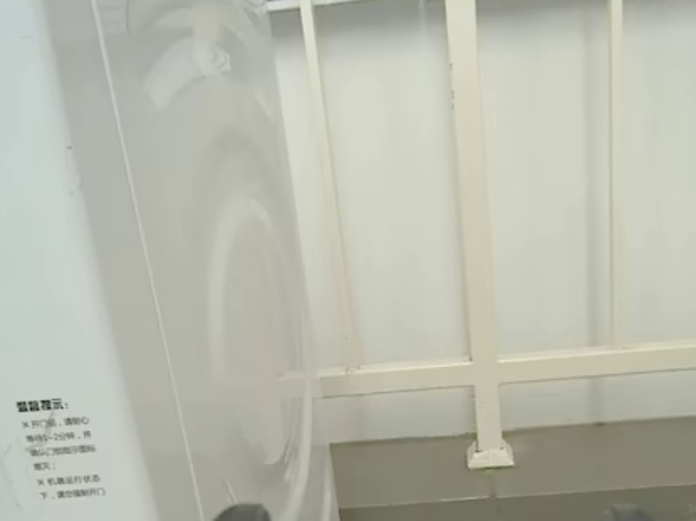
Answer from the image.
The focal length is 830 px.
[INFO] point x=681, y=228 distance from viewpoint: 138.7 centimetres.
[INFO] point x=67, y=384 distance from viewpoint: 35.5 centimetres.
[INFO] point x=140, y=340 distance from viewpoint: 37.4 centimetres.
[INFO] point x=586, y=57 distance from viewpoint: 139.2 centimetres.
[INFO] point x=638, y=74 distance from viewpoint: 137.3 centimetres.
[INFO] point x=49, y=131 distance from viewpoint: 34.1 centimetres.
